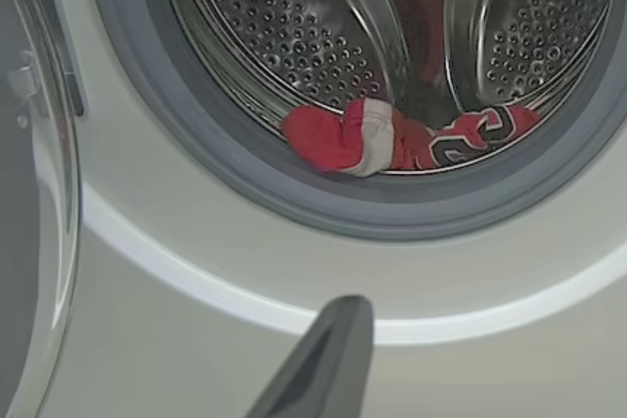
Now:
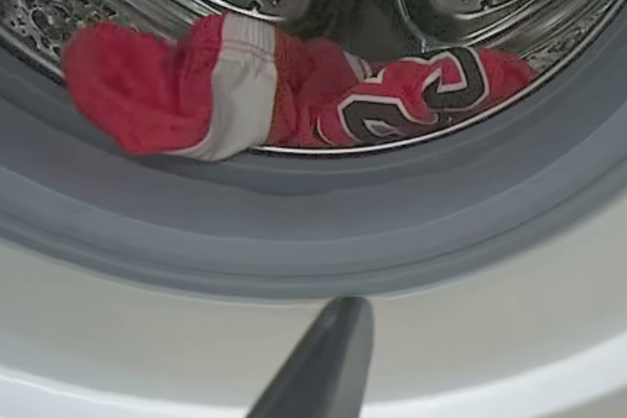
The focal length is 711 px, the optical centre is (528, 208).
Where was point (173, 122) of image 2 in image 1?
[343, 152]
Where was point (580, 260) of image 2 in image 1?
[574, 210]
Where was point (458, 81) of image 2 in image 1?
[497, 123]
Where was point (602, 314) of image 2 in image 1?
[591, 245]
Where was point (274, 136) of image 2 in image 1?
[393, 164]
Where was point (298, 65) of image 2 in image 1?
[403, 128]
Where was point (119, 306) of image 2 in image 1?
[321, 252]
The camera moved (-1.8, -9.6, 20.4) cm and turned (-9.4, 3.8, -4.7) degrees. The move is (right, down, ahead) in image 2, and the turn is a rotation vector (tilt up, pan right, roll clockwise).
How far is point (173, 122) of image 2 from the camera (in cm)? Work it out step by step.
Match in image 1: (343, 152)
Lens distortion: small
Corrected for the turn = (343, 152) rotated by (9.4, -3.8, 4.7) degrees = (296, 12)
Shift in x = 296 - 173 = 123 px
Pixels from centre = 296 - 528 = -232 px
Depth = (focal length · move right - pixels from centre · move ahead) / shift = (711 · (-1.8) - (-232) · 20.4) / 123 = (-1279.8 - (-4732.8)) / 123 = 3453 / 123 = 28.1 cm
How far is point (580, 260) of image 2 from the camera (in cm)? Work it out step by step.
Match in image 1: (574, 210)
Lens distortion: small
Corrected for the turn = (574, 210) rotated by (9.4, -3.8, 4.7) degrees = (532, 94)
Shift in y = 94 - 260 = -166 px
Pixels from centre = 94 - 208 = -114 px
Depth = (focal length · move down - pixels from centre · move ahead) / shift = (711 · (-9.6) - (-114) · 20.4) / (-166) = (-6825.6 - (-2325.6)) / (-166) = -4500 / (-166) = 27.1 cm
